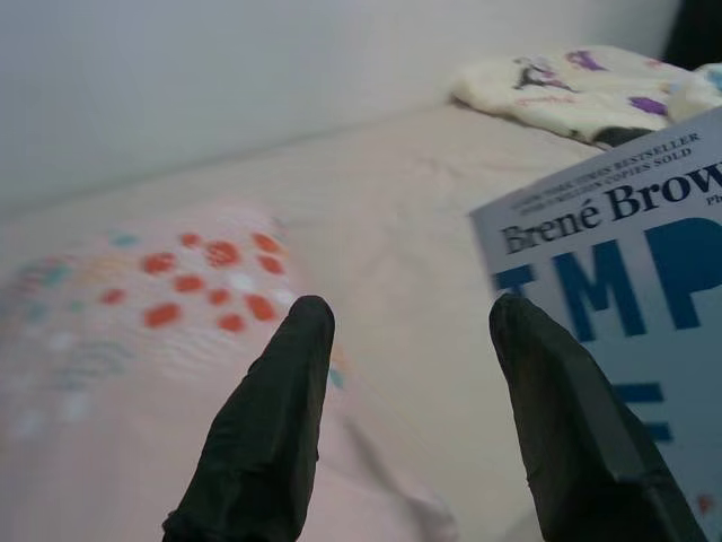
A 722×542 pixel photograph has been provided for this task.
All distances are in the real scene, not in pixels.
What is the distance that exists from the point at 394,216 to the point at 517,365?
2.324 feet

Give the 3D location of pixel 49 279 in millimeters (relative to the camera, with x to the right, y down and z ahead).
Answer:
(-311, 9, 449)

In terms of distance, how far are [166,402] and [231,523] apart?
288 millimetres

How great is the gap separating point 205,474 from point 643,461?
0.196 feet

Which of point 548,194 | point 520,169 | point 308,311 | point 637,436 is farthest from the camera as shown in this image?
point 520,169

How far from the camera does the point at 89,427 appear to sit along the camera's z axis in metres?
0.307

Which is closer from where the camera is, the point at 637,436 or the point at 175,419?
the point at 637,436

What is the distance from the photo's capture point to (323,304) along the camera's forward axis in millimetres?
103

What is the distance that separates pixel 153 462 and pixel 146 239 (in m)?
0.269

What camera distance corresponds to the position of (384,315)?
58.9 cm

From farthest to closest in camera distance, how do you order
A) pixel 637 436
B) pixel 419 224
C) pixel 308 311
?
pixel 419 224, pixel 308 311, pixel 637 436

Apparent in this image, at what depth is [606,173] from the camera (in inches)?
6.94

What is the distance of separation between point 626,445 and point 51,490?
331 millimetres

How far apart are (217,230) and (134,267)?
9.4cm

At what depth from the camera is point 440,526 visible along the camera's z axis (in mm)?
306

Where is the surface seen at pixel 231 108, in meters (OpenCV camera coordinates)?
(-0.272, -0.331, 0.937)

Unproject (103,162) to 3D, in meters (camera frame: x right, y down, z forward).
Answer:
(-0.495, -0.205, 0.863)

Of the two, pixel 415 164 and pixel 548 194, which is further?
pixel 415 164

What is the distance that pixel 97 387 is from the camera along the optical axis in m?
0.332

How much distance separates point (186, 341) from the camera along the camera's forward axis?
361mm

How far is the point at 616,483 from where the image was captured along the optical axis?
0.200 ft

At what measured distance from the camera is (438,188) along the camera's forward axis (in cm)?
86.4

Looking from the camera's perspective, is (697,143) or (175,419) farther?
(175,419)
